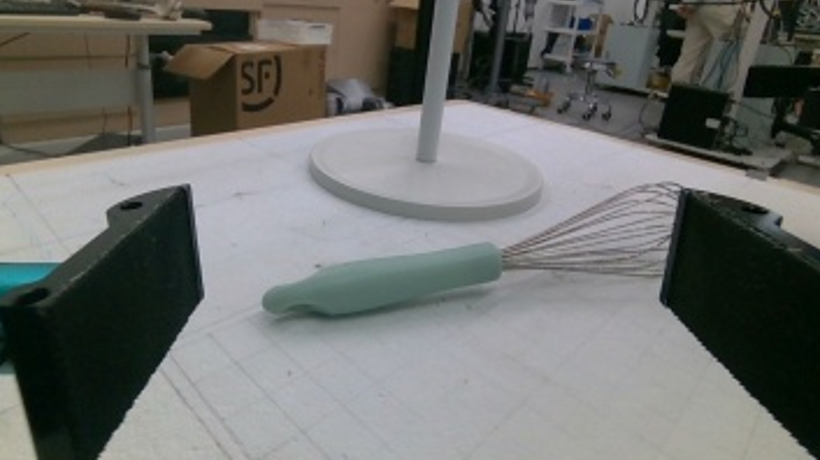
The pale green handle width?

The estimated width of the pale green handle is 0.9 inches.

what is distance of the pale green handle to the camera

The z-distance from the camera to the pale green handle is 10.0 inches.

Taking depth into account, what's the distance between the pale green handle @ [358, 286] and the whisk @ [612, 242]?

In the real scene, the pale green handle @ [358, 286] and the whisk @ [612, 242] are separated by 8.4 inches, point to point.

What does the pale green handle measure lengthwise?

At full length, the pale green handle measures close to 5.1 inches.

